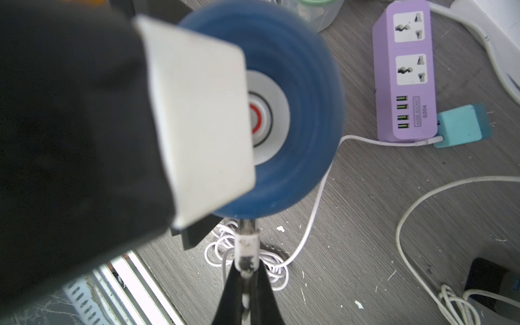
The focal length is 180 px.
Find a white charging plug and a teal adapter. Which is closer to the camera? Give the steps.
White charging plug: at (247, 244), depth ≈ 7.6 cm
Teal adapter: at (461, 126), depth ≈ 20.8 cm
Depths: 7.6 < 20.8
Answer: white charging plug
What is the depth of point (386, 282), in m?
0.24
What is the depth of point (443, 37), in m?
0.24
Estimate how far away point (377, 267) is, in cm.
24.0
